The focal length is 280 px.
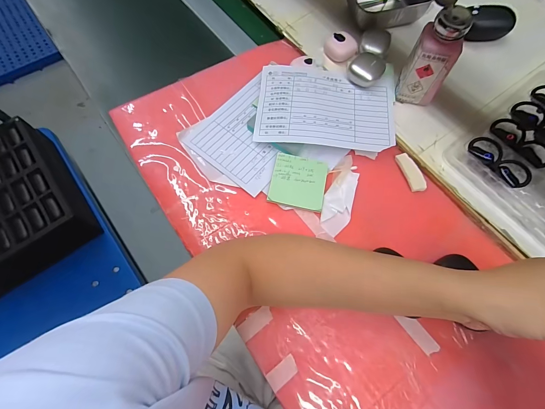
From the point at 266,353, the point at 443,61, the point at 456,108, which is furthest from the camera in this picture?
the point at 456,108

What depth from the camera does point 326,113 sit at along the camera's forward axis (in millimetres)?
428

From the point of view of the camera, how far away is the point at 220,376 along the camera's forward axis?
435mm

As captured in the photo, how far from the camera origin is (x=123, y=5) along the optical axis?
1.888 feet

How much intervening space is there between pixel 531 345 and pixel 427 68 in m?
0.377

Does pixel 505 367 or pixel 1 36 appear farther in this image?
pixel 1 36

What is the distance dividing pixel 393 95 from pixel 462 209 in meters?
0.201

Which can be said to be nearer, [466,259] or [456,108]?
[466,259]

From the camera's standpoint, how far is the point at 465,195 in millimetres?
390

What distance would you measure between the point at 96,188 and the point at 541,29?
1.545 metres

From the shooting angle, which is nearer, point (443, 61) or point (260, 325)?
point (260, 325)

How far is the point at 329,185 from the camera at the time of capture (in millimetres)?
409

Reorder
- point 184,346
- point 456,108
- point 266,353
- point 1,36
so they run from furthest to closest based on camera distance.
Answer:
point 1,36 > point 456,108 > point 266,353 > point 184,346

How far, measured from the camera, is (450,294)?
9.23 inches

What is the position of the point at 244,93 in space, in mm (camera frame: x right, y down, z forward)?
(-46, -183, 465)

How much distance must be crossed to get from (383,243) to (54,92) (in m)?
1.737

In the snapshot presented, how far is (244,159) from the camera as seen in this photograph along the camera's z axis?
41.9 cm

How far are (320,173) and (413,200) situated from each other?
0.139m

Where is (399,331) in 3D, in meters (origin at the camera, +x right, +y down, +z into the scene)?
(0.152, 0.152, 0.337)

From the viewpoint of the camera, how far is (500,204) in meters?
0.384

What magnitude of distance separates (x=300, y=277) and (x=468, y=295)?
0.142m

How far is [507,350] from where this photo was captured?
13.60 inches

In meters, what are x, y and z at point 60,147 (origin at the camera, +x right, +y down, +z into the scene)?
(-0.813, -0.218, 1.082)
